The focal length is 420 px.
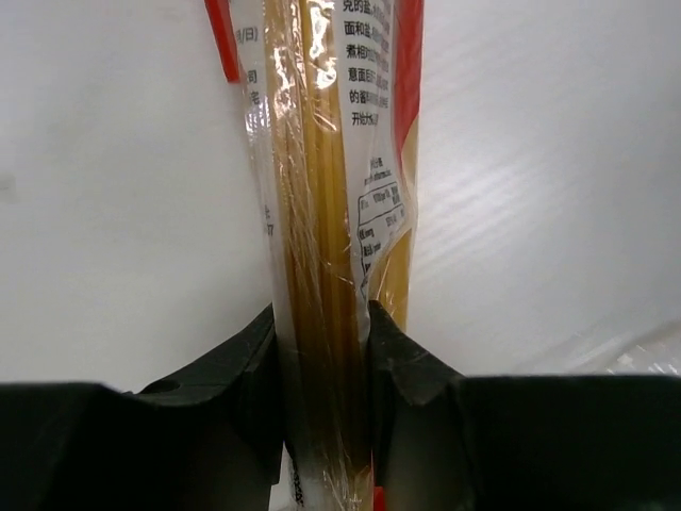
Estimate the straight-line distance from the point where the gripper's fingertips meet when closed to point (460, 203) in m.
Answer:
0.062

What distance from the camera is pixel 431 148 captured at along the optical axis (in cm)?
14.8

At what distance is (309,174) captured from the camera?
10.1cm

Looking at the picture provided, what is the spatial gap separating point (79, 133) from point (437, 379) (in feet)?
0.468

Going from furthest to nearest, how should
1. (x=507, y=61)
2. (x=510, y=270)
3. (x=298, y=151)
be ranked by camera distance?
(x=510, y=270) → (x=507, y=61) → (x=298, y=151)

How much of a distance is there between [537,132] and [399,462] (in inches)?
5.19

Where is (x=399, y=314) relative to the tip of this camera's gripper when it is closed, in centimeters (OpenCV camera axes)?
(2.8, 0.4, 1.3)

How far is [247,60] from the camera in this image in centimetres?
10.3

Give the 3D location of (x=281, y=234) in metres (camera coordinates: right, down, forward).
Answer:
(-0.015, -0.007, 0.103)

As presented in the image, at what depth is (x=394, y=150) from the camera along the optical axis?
5.08 inches

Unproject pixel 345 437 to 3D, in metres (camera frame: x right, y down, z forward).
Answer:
(0.000, 0.045, 0.106)

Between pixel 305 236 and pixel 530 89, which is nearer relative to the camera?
pixel 305 236

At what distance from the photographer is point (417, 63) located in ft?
0.441

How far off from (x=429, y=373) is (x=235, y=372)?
0.038 metres

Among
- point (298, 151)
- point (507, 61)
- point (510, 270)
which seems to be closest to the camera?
point (298, 151)

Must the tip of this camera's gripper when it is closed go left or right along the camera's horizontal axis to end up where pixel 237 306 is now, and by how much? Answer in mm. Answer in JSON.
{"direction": "left", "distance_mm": 36}

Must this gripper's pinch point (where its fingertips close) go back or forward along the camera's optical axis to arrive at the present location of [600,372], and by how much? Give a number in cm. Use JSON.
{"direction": "forward", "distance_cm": 3.2}

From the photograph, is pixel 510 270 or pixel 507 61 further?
pixel 510 270

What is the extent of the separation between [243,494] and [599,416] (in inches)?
2.60

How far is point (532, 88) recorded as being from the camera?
0.143 m

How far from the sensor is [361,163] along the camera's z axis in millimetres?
109

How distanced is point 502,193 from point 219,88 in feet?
0.351

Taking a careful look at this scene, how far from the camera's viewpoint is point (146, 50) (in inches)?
5.30

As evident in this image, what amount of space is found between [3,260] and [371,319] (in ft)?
0.466

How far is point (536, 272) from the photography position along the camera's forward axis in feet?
0.542

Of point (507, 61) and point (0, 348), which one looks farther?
point (0, 348)

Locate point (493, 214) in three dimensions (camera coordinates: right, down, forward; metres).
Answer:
(0.057, -0.018, 0.157)
